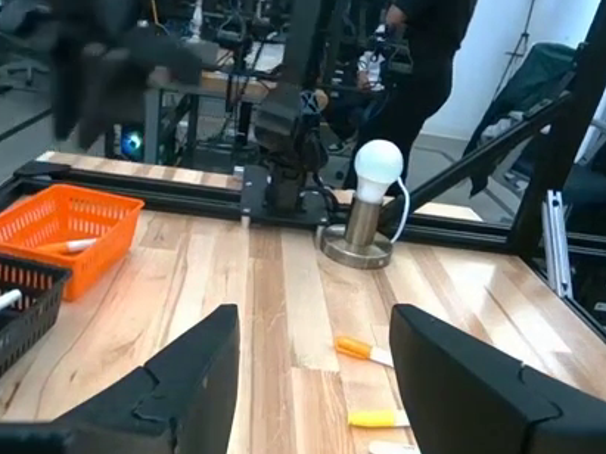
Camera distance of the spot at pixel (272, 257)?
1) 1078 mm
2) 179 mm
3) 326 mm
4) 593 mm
4)

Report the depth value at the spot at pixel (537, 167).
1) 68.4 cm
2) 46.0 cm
1)

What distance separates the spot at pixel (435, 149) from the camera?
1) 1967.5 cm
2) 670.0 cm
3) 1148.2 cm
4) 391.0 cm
4)

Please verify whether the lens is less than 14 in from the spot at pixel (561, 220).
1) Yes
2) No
2)

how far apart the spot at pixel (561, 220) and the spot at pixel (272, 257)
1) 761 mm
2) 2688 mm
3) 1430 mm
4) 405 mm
4)

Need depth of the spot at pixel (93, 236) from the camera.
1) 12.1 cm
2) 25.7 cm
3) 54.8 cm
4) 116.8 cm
3)

